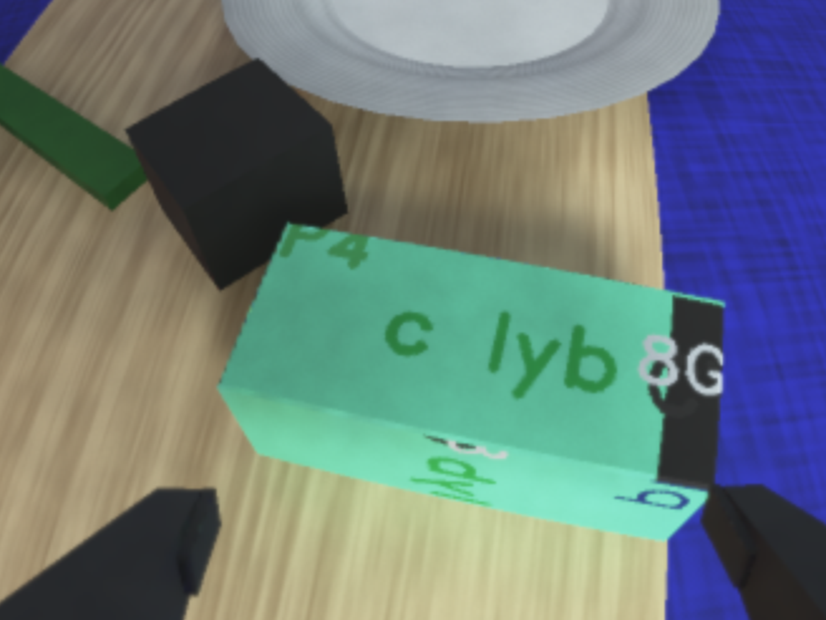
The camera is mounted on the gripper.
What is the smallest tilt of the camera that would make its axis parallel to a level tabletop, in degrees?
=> around 57°
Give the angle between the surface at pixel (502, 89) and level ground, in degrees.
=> around 15°
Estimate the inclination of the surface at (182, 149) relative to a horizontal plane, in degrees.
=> around 0°
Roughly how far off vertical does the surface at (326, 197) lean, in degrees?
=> around 0°
